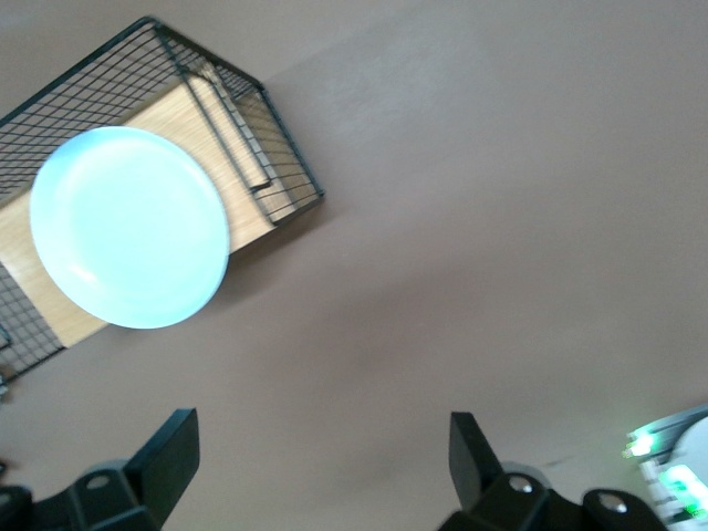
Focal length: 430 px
Judging by the image, how wide do you think the plate located at <128, 226> is?
Answer: That'd be about 18.6 cm.
What's the distance from my viewpoint to the plate located at <128, 226>?
Answer: The plate located at <128, 226> sits about 40.2 cm away.
